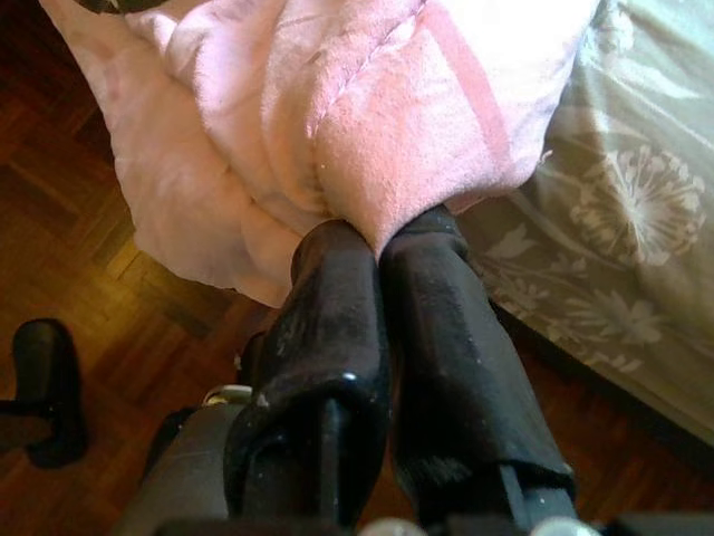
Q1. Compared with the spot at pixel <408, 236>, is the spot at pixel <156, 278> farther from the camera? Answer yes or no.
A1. Yes

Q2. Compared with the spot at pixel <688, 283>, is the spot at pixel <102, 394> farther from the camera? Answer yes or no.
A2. Yes

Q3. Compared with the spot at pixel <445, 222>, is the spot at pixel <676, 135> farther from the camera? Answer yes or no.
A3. Yes

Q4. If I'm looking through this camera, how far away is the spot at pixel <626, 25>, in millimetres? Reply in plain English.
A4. It's 280mm away.

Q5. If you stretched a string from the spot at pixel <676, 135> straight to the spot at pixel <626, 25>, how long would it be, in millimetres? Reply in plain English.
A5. ~79mm

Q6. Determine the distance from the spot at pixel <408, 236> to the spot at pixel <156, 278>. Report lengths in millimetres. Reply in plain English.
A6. 644mm or so.

